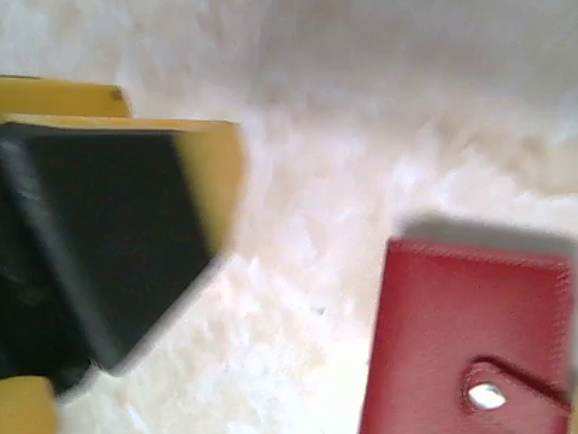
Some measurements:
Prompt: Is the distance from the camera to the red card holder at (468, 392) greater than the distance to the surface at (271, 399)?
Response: Nope

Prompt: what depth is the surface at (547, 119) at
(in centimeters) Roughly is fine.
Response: 21 centimeters

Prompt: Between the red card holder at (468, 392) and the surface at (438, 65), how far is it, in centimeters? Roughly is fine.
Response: 14 centimeters

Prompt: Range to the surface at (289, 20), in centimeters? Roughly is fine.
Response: 29 centimeters

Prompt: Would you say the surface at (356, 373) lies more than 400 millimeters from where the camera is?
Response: Nope

